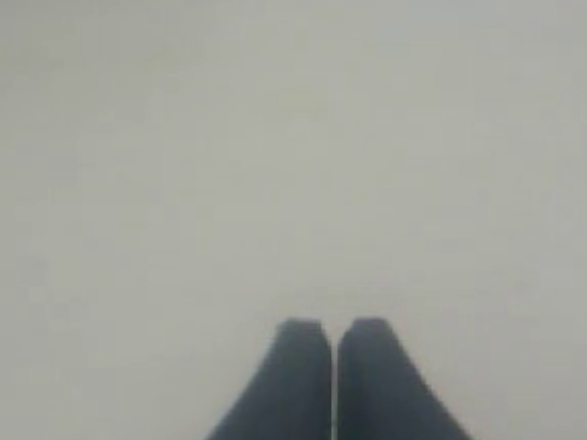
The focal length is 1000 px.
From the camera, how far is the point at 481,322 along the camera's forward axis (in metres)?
0.364

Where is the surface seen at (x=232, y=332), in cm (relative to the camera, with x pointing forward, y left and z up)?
(37.5, 2.2, -4.1)

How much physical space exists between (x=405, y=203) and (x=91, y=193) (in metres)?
0.140

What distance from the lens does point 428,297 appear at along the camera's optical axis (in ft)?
1.236

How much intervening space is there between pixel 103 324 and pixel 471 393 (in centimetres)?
14.0

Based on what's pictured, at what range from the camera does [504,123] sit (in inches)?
18.07

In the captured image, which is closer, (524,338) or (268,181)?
(524,338)

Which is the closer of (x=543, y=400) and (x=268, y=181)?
(x=543, y=400)

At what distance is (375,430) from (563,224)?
1.076 ft

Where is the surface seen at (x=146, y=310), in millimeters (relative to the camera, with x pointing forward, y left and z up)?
(390, 56, -34)

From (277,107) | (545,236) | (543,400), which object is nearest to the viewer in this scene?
(543,400)

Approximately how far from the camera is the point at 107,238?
42.4 cm

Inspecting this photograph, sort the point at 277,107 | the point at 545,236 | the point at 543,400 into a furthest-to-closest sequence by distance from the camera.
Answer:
the point at 277,107 → the point at 545,236 → the point at 543,400

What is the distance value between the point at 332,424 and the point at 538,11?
480 mm

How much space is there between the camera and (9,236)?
43.2 cm

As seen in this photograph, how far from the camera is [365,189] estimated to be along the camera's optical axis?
1.412 ft

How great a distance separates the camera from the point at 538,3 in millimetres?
545

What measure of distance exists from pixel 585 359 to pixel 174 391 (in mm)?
142

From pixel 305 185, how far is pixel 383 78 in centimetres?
9.2

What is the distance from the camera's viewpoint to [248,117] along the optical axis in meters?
0.483

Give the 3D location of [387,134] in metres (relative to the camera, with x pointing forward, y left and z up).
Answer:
(0.460, -0.043, 0.040)

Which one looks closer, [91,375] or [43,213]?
[91,375]

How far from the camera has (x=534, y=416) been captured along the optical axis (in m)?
0.331
